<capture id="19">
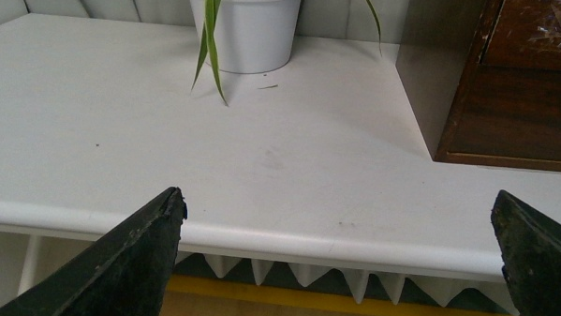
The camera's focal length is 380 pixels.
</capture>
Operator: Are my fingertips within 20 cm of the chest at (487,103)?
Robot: no
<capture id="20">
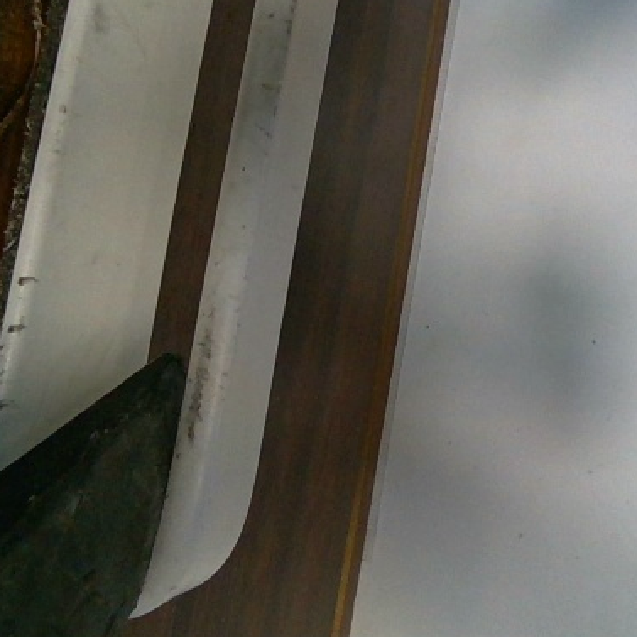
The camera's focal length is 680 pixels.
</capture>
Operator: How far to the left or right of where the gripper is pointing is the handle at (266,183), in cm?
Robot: left 2.7 cm
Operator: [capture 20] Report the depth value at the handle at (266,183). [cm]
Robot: 9.3 cm
